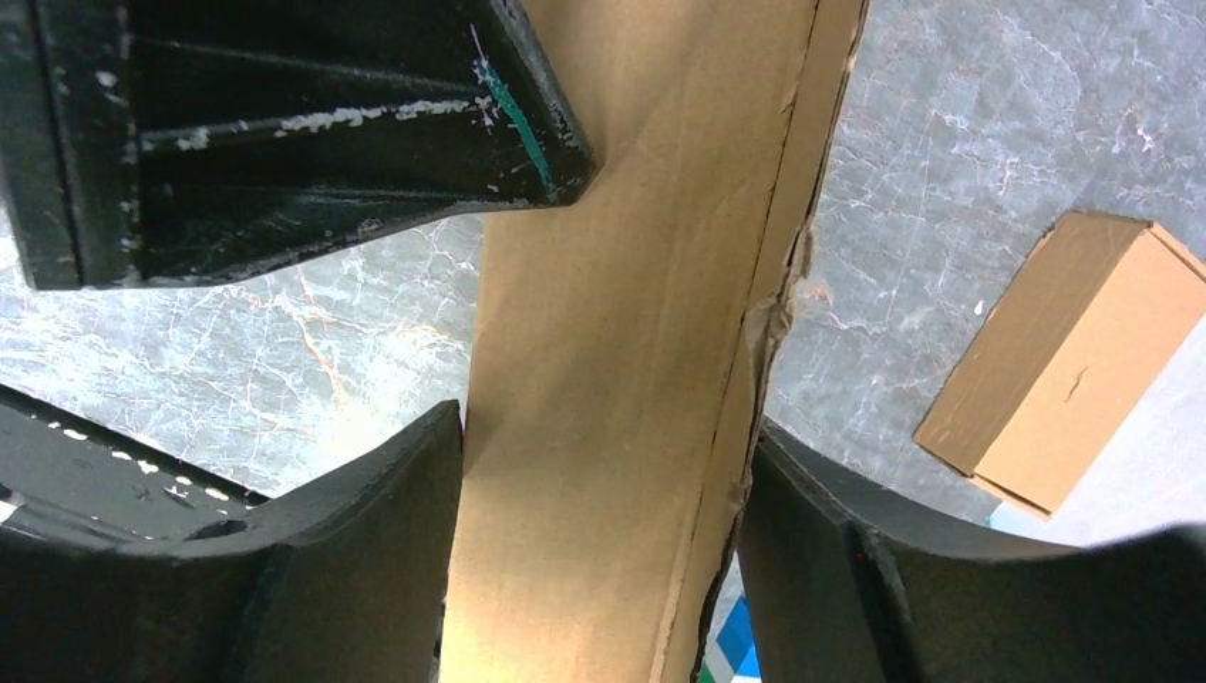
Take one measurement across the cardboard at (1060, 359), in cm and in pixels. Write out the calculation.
Actual span ≈ 17.8 cm
Edge pixels: (972, 477), (1159, 228)
Apparent span = √((1159 − 972)² + (477 − 228)²) = 311 px
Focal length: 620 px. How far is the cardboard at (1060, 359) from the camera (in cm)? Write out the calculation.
Depth = focal length × actual span / apparent span = 620 × 17.8 / 311 = 35.5 cm
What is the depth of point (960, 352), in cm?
41.1
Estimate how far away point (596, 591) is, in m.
0.156
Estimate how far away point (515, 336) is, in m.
0.139
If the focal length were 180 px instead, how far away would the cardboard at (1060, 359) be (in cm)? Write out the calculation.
Depth = focal length × actual span / apparent span = 180 × 17.8 / 311 = 10.3 cm
